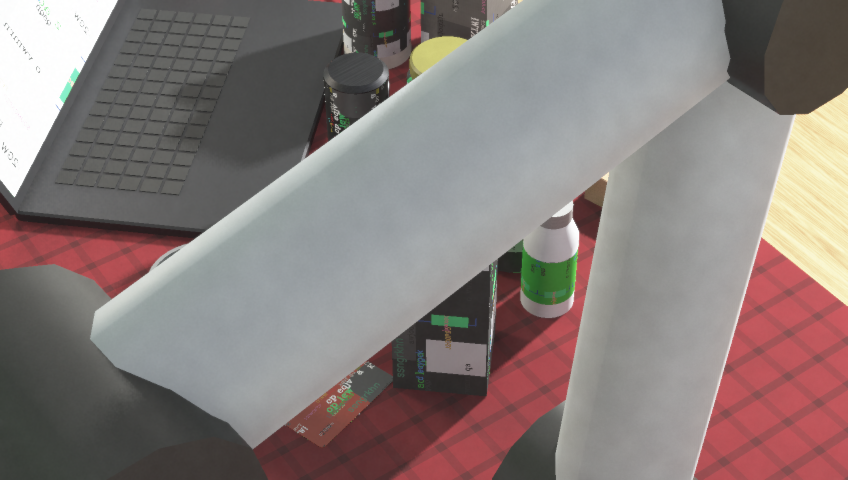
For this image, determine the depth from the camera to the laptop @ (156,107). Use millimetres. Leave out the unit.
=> 1361
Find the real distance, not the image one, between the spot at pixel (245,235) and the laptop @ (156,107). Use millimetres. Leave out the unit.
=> 816
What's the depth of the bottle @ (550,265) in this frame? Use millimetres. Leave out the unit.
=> 1141
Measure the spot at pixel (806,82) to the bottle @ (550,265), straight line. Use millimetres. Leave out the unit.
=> 509
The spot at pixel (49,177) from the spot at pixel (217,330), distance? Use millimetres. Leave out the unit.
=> 782
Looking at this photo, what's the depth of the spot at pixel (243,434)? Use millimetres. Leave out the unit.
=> 568
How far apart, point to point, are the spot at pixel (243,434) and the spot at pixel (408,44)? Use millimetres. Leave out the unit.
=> 895
